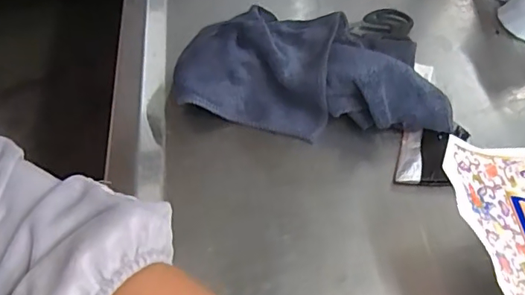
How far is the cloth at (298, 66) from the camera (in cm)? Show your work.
Endpoints: (172, 76), (449, 99)
True size ≈ 25.7 cm
Size in pixels = √((449 - 172)² + (99 - 76)²) = 278 px
Focal length ≈ 510 px
Distance = focal length · true size / size in pixels = 510 · 25.7 / 278 = 47.1 cm
